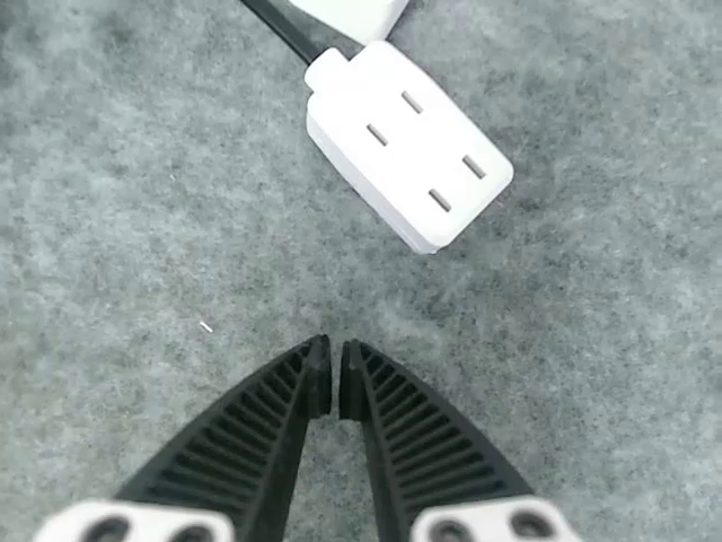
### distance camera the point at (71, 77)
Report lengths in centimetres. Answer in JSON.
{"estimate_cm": 13.8}

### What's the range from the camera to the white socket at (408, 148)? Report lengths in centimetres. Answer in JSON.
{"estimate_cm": 12.6}

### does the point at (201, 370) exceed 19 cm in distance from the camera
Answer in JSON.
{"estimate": false}

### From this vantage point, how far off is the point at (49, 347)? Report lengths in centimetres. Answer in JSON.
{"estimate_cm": 13.1}

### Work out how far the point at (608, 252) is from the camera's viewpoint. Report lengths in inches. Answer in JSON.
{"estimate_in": 5.9}

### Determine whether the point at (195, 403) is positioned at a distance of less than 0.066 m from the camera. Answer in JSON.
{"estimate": false}

